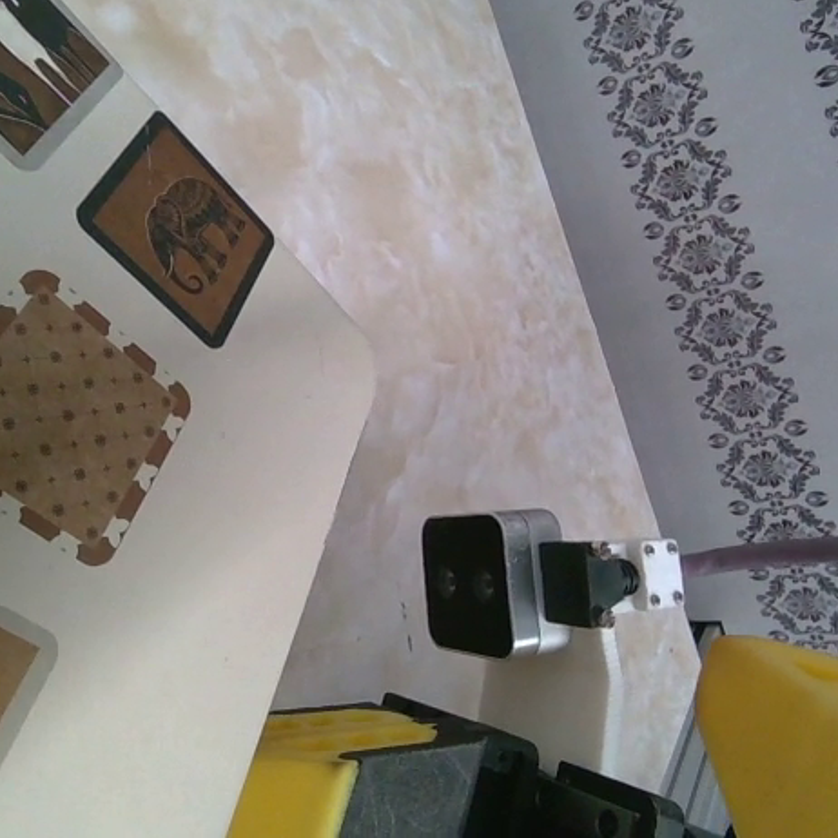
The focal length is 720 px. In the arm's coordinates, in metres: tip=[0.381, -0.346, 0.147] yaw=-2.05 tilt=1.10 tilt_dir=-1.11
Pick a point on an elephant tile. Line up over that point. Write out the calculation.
Elephant tile: pixel (164, 213)
Going straight down, the gripper lands at: (143, 666)
Offset right in the picture ≈ -0.009 m (measured parallel to the ground, though from here the point appears right of the landing spot)
Offset up in the picture ≈ 0.084 m
Picture right, in the arm's axes = (cos(yaw), sin(yaw)) = (cos(-2.05), sin(-2.05)) = (-0.461, -0.887)
Picture up, in the arm's axes = (-sin(yaw), cos(yaw)) = (0.887, -0.461)
Move = offset right × picture right + offset up × picture up = -0.009 × (-0.461, -0.887) + 0.084 × (0.887, -0.461) = (0.079, -0.031) m
Goal = tip + move = (0.381, -0.346) + (0.079, -0.031) = (0.460, -0.377) m
Distance to move = √(0.079² + (-0.031)²) = 0.085 m
Lined up before moving (within 0.02 m)? 0.085 ≥ 0.02, so no
